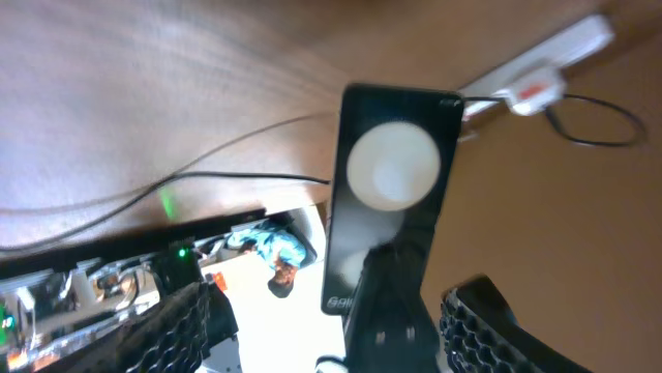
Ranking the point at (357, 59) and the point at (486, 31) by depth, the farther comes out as the point at (486, 31).
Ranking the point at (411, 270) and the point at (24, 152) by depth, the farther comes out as the point at (411, 270).
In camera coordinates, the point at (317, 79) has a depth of 22.3 cm.
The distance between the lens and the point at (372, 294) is 21.4 cm.
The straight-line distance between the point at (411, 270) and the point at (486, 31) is 19.4 cm.
